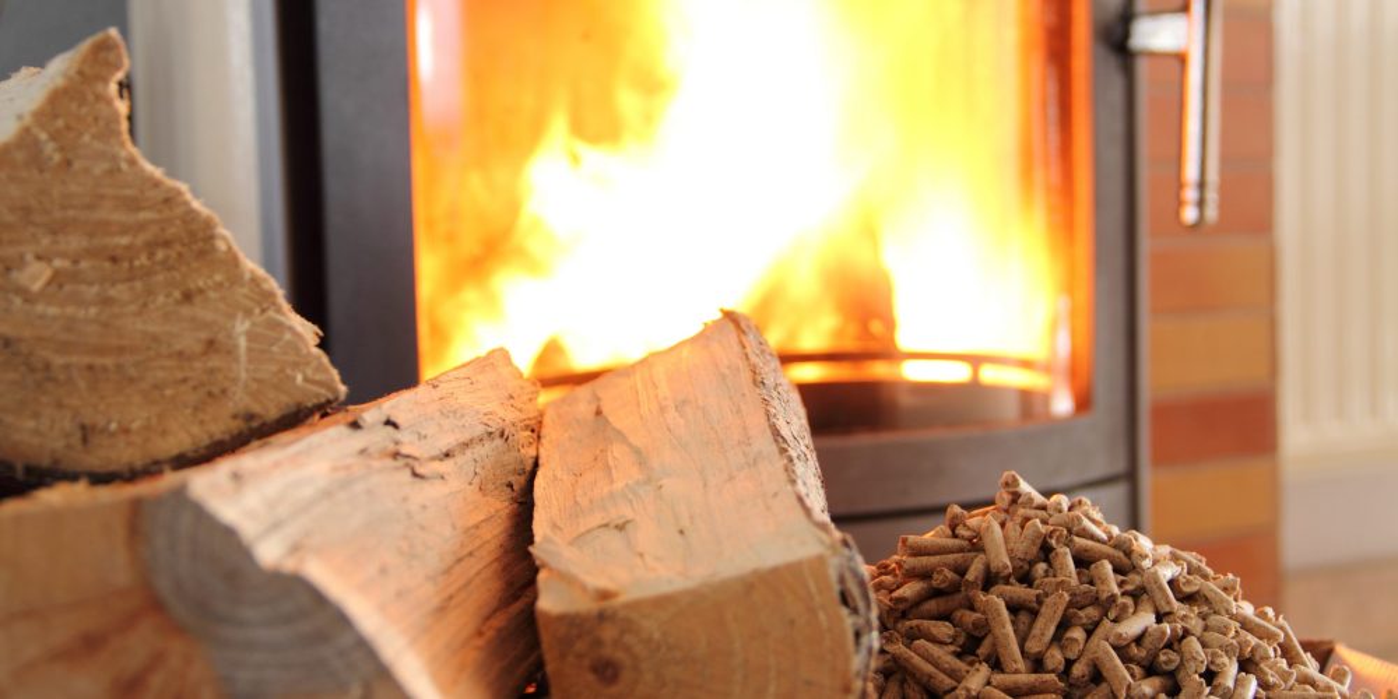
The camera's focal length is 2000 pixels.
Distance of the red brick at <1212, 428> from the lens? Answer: 1.67 metres
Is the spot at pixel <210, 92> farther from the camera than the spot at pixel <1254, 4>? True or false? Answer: false
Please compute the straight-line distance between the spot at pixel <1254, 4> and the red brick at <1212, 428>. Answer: 0.36 metres
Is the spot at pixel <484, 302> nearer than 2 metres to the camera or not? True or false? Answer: true
